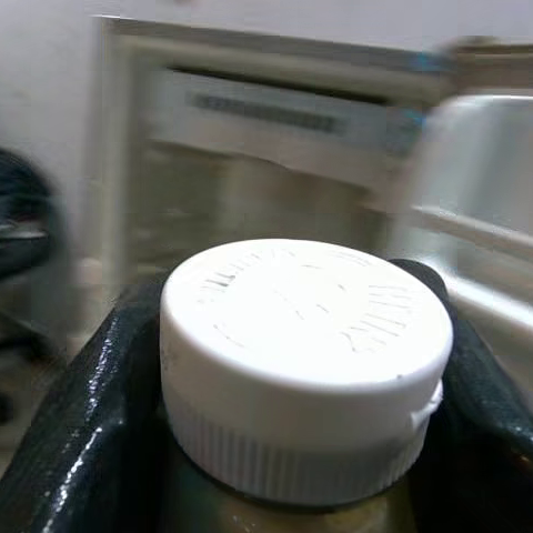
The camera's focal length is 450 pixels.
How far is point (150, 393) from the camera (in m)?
0.06
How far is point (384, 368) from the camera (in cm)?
5.5
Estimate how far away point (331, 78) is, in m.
0.50
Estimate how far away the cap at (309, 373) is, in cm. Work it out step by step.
Real size ≈ 3.7 cm
Edge pixels: (160, 352), (440, 392)
Apparent size = √((440 − 160)² + (392 − 352)²) = 283 px
Distance = focal length × real size / apparent size = 450 × 3.7 / 283 = 5.9 cm
